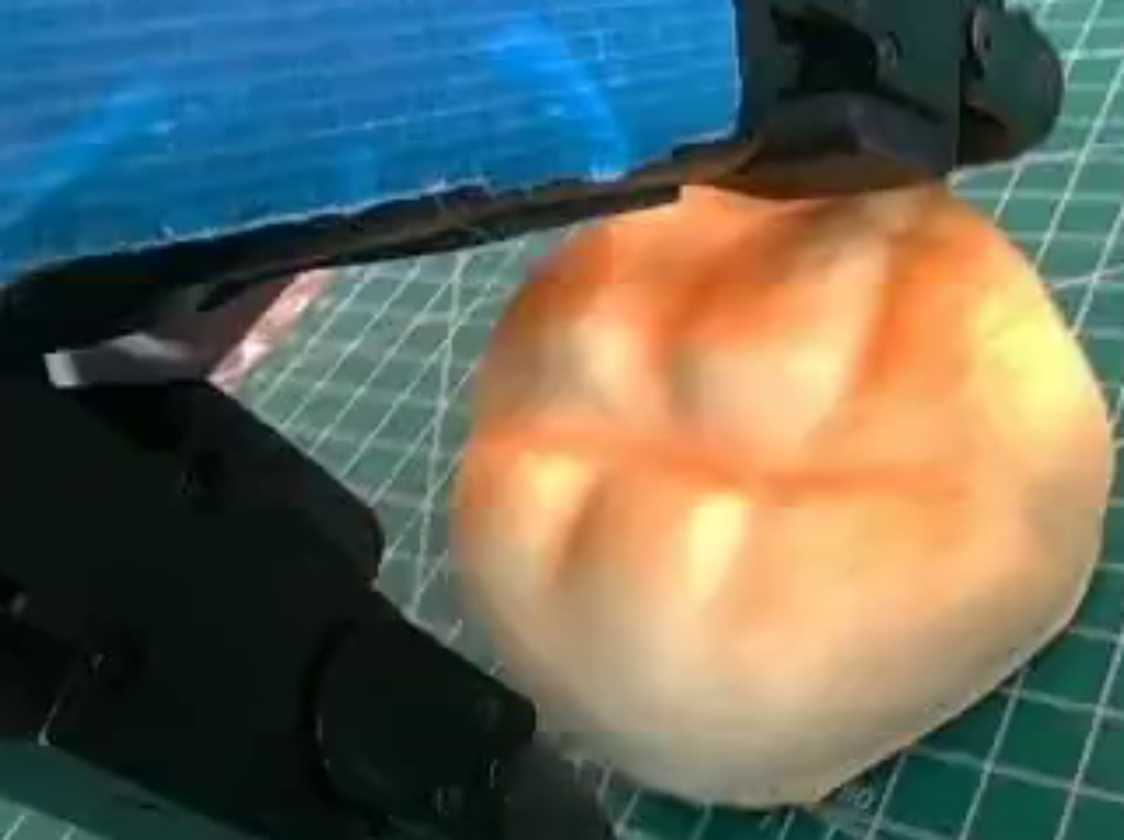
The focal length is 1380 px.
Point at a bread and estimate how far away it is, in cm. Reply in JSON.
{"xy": [786, 474], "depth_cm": 13.5}
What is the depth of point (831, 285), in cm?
14.2
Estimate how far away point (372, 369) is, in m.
0.236
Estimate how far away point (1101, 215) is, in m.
0.208
